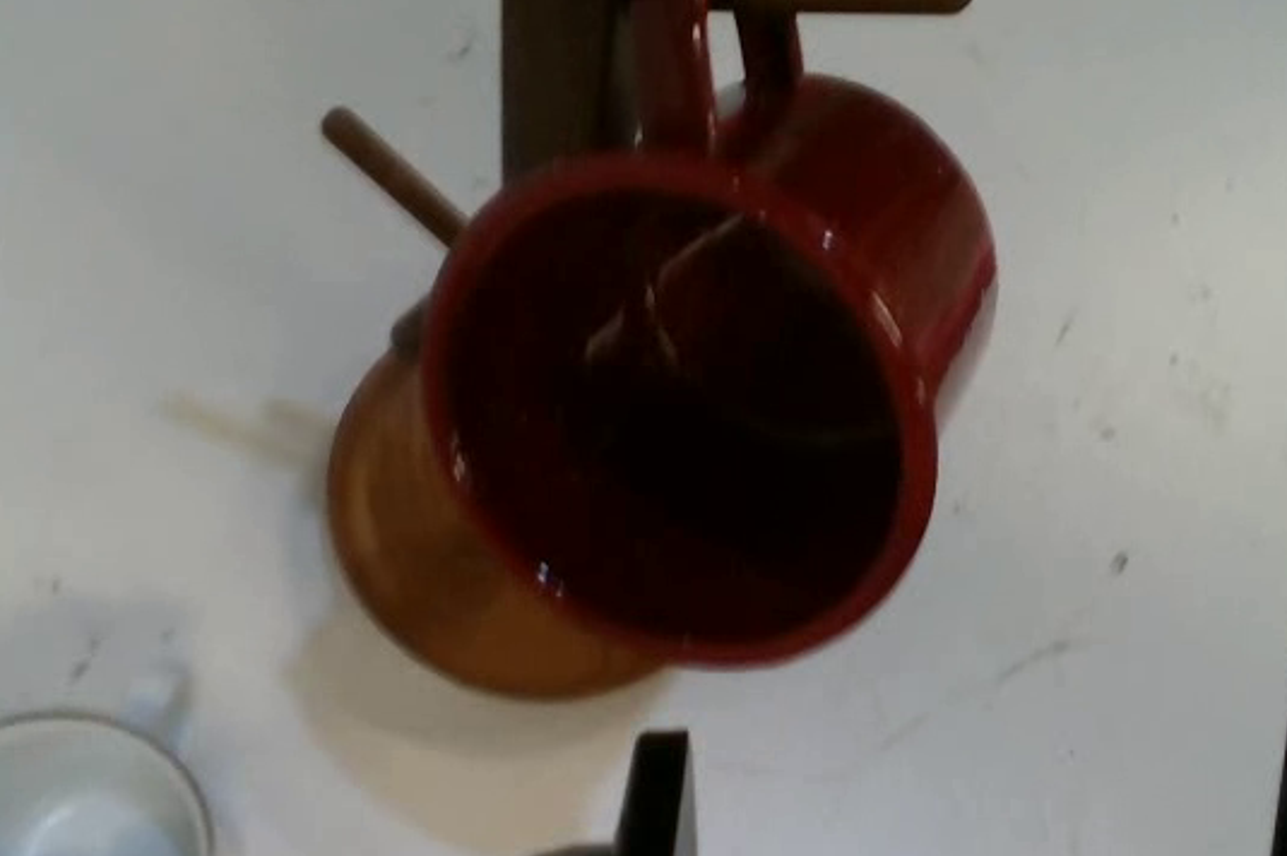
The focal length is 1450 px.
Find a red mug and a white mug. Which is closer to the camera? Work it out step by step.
Red mug: at (701, 333), depth ≈ 34.4 cm
White mug: at (90, 809), depth ≈ 46.1 cm
Compare the depths: 34.4 < 46.1
Answer: red mug
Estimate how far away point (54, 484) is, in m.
0.499
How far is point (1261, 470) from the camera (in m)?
0.557
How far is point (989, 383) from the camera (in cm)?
55.7
